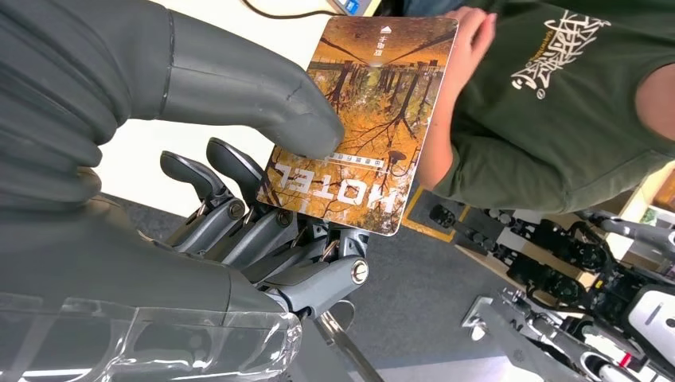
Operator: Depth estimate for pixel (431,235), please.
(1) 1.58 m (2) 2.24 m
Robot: 2
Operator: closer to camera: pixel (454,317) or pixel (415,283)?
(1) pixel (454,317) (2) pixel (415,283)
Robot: 2
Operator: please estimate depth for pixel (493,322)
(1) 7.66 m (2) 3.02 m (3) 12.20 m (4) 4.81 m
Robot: 2
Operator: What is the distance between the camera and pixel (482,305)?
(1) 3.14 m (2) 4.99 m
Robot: 1
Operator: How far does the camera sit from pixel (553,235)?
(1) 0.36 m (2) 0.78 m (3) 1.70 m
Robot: 3
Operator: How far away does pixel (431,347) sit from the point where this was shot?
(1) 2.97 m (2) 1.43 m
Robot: 1
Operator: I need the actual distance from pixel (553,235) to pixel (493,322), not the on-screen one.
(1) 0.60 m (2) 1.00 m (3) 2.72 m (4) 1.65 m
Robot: 4
